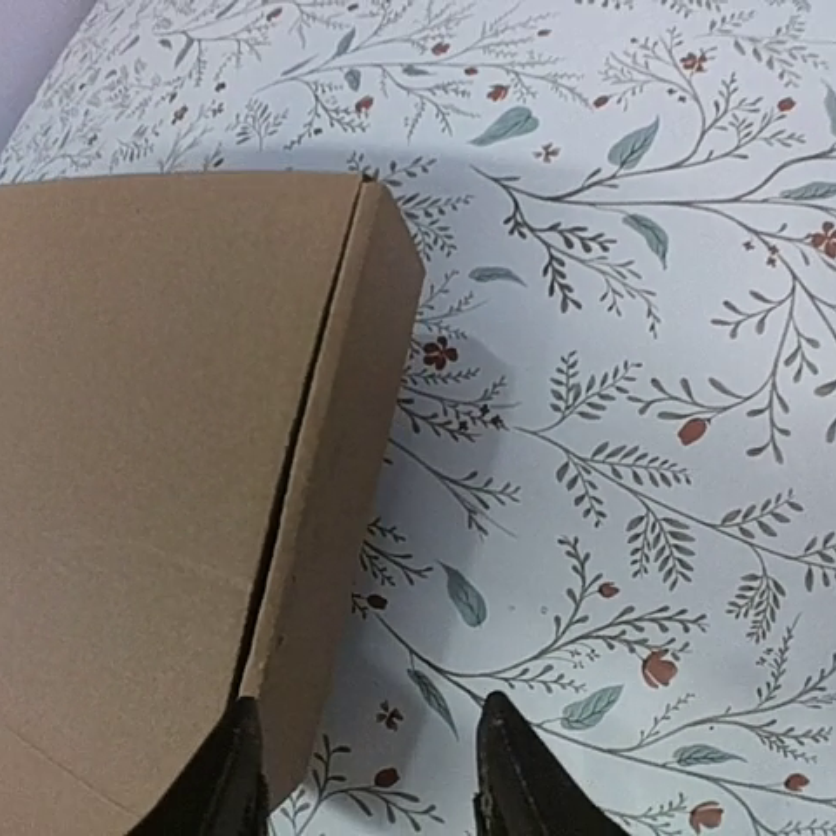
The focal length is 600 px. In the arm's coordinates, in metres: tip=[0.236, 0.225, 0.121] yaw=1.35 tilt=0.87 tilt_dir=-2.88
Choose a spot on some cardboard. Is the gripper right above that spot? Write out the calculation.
Cardboard: pixel (101, 478)
Going straight down, the gripper lands at: (529, 653)
Offset right in the picture ~ -0.082 m
Offset up in the picture ~ 0.052 m
Picture right, in the arm's axes = (cos(yaw), sin(yaw)) = (cos(1.35), sin(1.35)) = (0.219, 0.976)
Picture up, in the arm's axes = (-sin(yaw), cos(yaw)) = (-0.976, 0.219)
Move = offset right * picture right + offset up * picture up = -0.082 * (0.219, 0.976) + 0.052 * (-0.976, 0.219) = (-0.069, -0.069) m
New position = tip + move = (0.236, 0.225) + (-0.069, -0.069) = (0.167, 0.156) m
Distance to move = sqrt((-0.069)**2 + (-0.069)**2) = 0.098 m
Lined up (within 0.02 m)? 0.098 >= 0.02, so no
